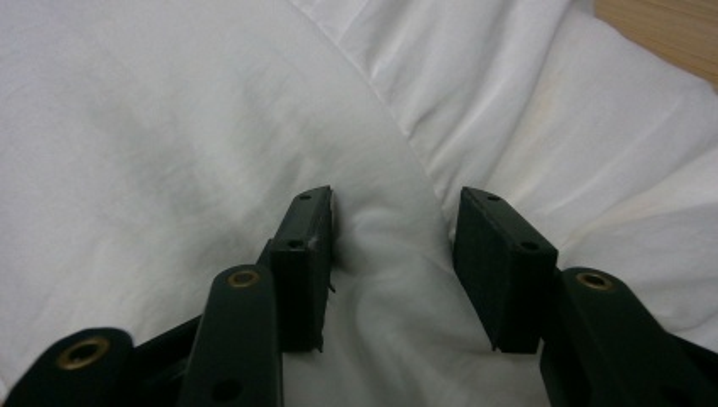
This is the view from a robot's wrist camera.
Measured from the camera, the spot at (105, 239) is 0.117m away.
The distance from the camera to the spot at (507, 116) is 0.131m.
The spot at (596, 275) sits 0.068m from the camera.
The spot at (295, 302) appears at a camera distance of 0.075m.
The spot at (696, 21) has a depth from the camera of 0.207m.
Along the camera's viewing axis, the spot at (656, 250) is 0.101m out.
